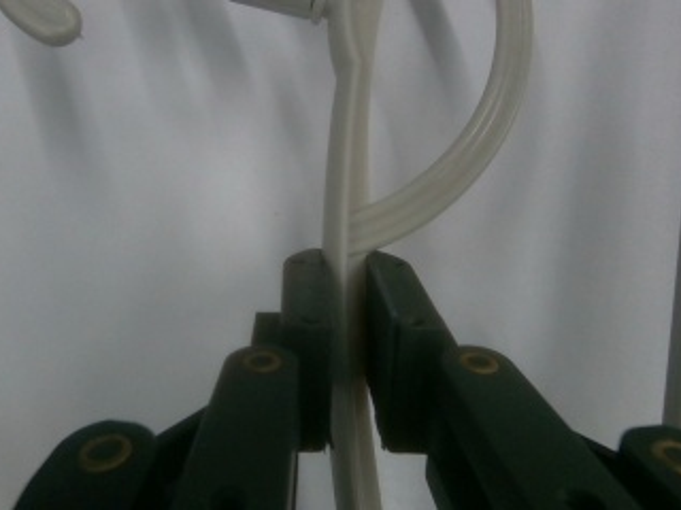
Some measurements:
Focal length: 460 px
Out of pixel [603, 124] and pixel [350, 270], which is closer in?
Pixel [350, 270].
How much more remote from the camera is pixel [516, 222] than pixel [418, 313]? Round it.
7 centimeters.
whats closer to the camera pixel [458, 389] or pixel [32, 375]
Pixel [458, 389].
